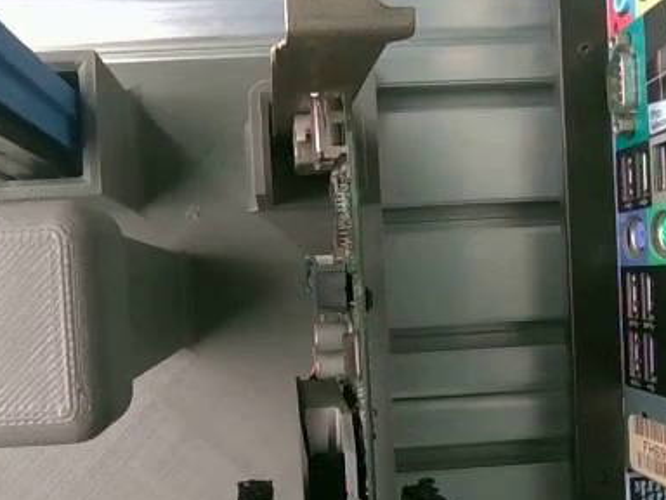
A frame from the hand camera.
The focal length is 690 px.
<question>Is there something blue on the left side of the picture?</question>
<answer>Yes, a blue object sits in a grey holder at the upper left.</answer>
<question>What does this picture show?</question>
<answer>It shows a close view from above of computer hardware, with a circuit board standing upright in a grey holder beside slotted metal panels and a row of ports.</answer>
<question>Checking: how far is the gpu @ (339, 443) from my camera right now (m)? Leave out the unit.</question>
<answer>0.143</answer>
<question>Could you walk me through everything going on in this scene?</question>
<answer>A green circuit board with a metal bracket and a black fan stands on edge in a grey holder, seen from above. To its right are slotted metal panels and a strip of colourful computer ports, including USB and audio connectors. On the left are a rounded grey block with a ridged surface and a blue object sitting in a grey holder.</answer>
